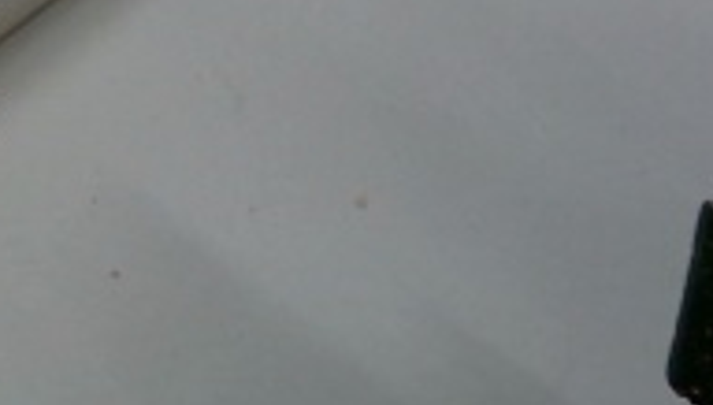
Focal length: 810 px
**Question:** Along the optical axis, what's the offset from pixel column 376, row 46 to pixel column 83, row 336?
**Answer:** About -3.4 centimeters

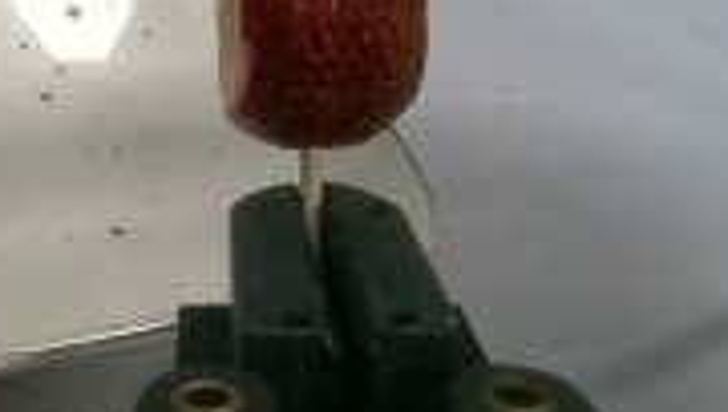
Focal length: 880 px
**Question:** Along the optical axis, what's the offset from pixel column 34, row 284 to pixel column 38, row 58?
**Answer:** About 3.7 centimeters

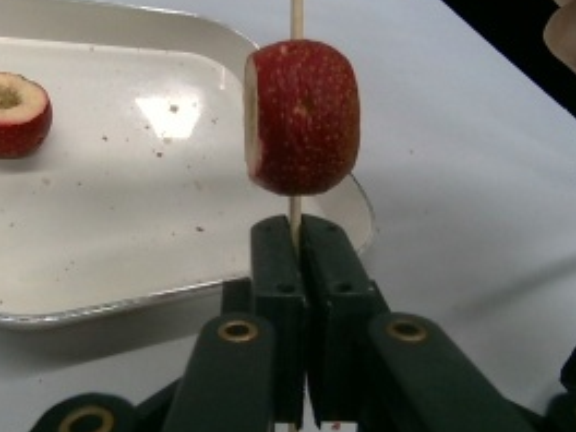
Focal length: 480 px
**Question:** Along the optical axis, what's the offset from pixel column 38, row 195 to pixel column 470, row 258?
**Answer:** About 8.4 centimeters

